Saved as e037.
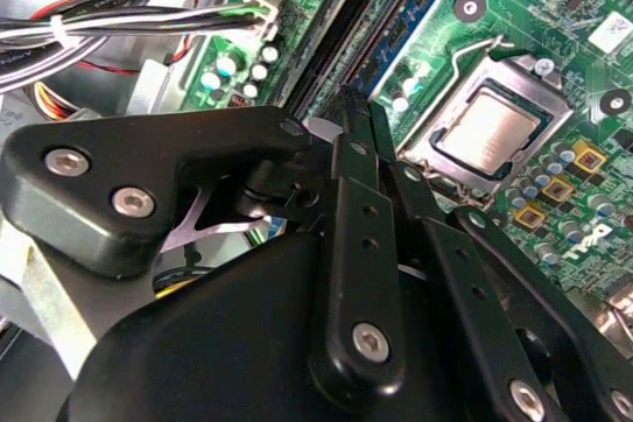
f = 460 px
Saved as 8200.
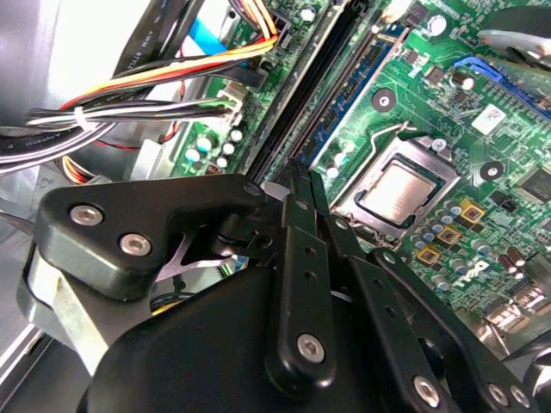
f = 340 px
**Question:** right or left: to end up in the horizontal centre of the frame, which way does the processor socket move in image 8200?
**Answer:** Left.

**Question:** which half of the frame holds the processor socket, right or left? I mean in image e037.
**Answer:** Right.

